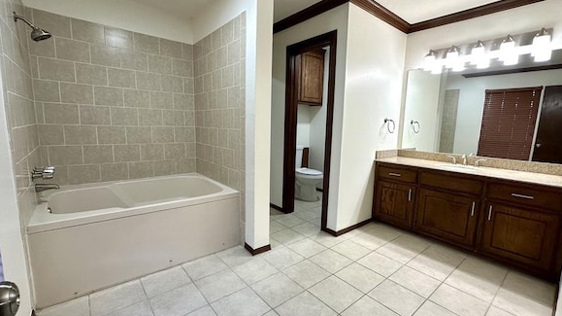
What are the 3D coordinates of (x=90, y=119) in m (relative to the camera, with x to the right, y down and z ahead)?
(-1.83, -0.37, 2.50)

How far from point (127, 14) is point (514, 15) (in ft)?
12.1

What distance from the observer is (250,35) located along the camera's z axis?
6.67 feet

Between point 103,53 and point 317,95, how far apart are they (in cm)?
277

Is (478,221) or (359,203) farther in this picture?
(359,203)

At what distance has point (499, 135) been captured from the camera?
240 centimetres

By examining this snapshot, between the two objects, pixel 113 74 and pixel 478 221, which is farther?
pixel 113 74

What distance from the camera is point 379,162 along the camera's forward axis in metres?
2.84

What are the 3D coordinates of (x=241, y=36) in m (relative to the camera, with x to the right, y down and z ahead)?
(-0.33, -1.03, 2.16)

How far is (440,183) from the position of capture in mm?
2375

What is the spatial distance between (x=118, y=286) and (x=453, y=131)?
340 cm

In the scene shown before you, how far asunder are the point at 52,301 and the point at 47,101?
64.8 inches

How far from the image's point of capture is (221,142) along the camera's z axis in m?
2.59

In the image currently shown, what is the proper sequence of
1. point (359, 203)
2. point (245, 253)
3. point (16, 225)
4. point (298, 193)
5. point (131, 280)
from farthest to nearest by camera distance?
point (298, 193)
point (359, 203)
point (245, 253)
point (131, 280)
point (16, 225)

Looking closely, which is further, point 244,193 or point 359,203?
point 359,203

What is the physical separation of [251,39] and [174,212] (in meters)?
1.52

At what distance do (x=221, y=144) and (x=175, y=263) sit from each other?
1.15m

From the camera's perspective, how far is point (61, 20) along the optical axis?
228 centimetres

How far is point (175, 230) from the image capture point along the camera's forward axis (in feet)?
6.81

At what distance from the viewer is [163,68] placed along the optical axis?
2833mm

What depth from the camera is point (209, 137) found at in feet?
9.30

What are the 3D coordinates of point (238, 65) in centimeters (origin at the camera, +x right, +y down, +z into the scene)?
(-37, -81, 222)

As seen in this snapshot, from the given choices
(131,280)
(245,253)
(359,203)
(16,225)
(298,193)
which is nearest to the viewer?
(16,225)
